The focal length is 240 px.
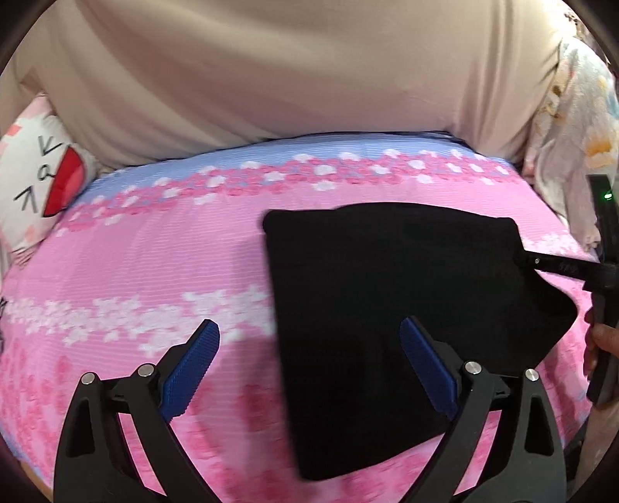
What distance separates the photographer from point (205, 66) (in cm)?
27.9

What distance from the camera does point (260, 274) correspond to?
243 millimetres

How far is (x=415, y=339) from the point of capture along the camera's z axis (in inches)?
3.97

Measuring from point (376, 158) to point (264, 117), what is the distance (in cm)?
23.7

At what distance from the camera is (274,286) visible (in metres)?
0.212

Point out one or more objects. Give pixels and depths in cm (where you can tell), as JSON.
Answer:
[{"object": "cat-face pillow", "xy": [35, 186]}, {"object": "pink floral bed sheet", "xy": [155, 271], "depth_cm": 24.5}, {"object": "black pants", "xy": [391, 294]}, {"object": "beige curtain", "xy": [290, 70], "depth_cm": 30.9}]

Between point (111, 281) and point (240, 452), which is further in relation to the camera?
point (111, 281)

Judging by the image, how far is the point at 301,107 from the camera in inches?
15.28

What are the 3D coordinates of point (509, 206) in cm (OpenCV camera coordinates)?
(40.7, -9.6, 34.9)

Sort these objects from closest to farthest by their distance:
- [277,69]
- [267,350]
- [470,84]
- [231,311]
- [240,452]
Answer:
[240,452], [267,350], [231,311], [277,69], [470,84]

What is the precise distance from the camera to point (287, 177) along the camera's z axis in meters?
0.387

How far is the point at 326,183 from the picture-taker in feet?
1.229

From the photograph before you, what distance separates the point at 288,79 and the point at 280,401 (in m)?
0.441

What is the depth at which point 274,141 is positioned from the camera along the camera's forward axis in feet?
1.595

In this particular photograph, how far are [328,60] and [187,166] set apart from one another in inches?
13.84

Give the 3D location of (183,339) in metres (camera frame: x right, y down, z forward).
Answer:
(-0.114, 0.079, 0.188)

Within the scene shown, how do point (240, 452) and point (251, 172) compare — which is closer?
point (240, 452)

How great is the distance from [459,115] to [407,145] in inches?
6.89
